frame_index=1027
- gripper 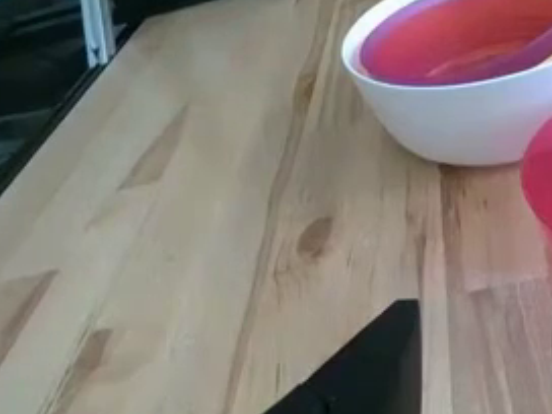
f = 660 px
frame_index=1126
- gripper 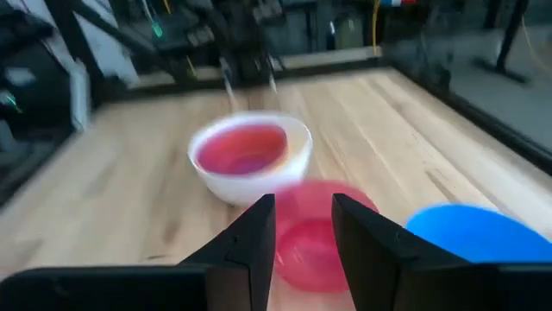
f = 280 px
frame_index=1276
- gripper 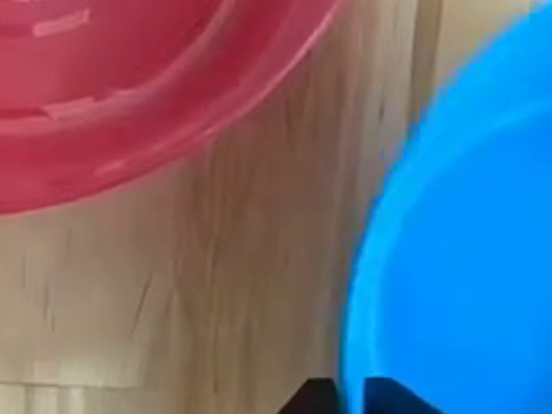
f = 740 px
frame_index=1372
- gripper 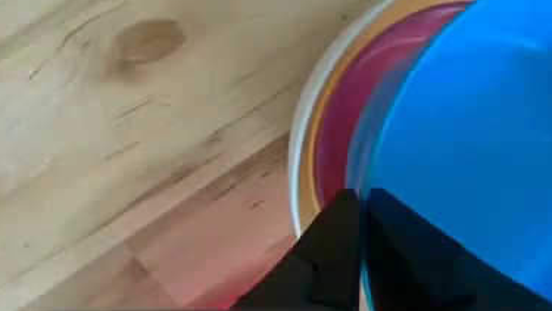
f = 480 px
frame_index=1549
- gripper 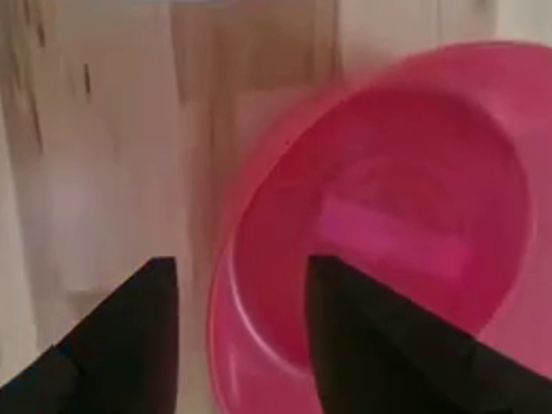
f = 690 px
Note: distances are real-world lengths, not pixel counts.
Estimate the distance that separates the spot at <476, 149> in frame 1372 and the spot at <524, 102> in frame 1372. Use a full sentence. The vector from the spot at <476, 149> in frame 1372 to the spot at <524, 102> in frame 1372 has a length of 0.9 inches.
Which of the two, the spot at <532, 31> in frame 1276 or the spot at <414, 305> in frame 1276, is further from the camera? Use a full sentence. When the spot at <532, 31> in frame 1276 and the spot at <414, 305> in frame 1276 are compared by camera distance, the farther is the spot at <414, 305> in frame 1276.
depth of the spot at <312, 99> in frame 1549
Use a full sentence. From the lens, the spot at <312, 99> in frame 1549 is about 7.3 inches away.
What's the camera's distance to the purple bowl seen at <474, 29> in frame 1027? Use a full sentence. Seen from the camera, the purple bowl seen at <474, 29> in frame 1027 lies at a depth of 15.0 inches.
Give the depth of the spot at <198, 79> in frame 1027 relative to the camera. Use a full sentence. The distance between the lens and the spot at <198, 79> in frame 1027 is 22.2 inches.
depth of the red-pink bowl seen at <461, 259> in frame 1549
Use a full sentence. The distance from the camera to the red-pink bowl seen at <461, 259> in frame 1549 is 7.6 inches.
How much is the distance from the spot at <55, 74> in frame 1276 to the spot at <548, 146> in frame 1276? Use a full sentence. The actual distance between the spot at <55, 74> in frame 1276 and the spot at <548, 146> in frame 1276 is close to 3.6 inches.
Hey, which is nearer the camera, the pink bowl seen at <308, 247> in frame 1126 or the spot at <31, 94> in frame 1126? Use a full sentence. Between the spot at <31, 94> in frame 1126 and the pink bowl seen at <308, 247> in frame 1126, the nearer to the camera turns out to be the pink bowl seen at <308, 247> in frame 1126.
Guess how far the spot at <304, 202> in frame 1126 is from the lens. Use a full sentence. Relative to the camera, the spot at <304, 202> in frame 1126 sits at a depth of 12.4 inches.
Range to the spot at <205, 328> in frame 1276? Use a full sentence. The spot at <205, 328> in frame 1276 is at a depth of 5.7 inches.
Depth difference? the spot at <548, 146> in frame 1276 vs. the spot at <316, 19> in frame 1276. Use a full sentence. The distance from the camera to the spot at <548, 146> in frame 1276 exceeds that to the spot at <316, 19> in frame 1276 by 1.5 inches.
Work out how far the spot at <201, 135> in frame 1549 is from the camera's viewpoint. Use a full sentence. The spot at <201, 135> in frame 1549 is at a depth of 7.1 inches.
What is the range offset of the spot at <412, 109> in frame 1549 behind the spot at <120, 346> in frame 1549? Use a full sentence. The difference in camera distance, the spot at <412, 109> in frame 1549 minus the spot at <120, 346> in frame 1549, is 4.1 inches.
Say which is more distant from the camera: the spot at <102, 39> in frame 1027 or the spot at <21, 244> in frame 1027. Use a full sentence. Comparing the spot at <102, 39> in frame 1027 with the spot at <21, 244> in frame 1027, the object at greater depth is the spot at <102, 39> in frame 1027.
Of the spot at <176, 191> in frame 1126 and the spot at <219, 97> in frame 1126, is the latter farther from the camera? Yes
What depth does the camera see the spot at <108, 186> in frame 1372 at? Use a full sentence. The spot at <108, 186> in frame 1372 appears at a camera distance of 8.3 inches.
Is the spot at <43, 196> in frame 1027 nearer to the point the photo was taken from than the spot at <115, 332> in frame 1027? No
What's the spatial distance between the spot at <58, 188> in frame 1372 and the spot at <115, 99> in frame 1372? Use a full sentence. Measured in 3D, the distance from the spot at <58, 188> in frame 1372 to the spot at <115, 99> in frame 1372 is 1.7 inches.
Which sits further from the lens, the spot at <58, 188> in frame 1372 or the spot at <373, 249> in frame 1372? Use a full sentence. Of the spot at <373, 249> in frame 1372 and the spot at <58, 188> in frame 1372, the one farther from the camera is the spot at <58, 188> in frame 1372.
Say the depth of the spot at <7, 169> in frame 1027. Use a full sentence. The camera is separated from the spot at <7, 169> in frame 1027 by 21.1 inches.
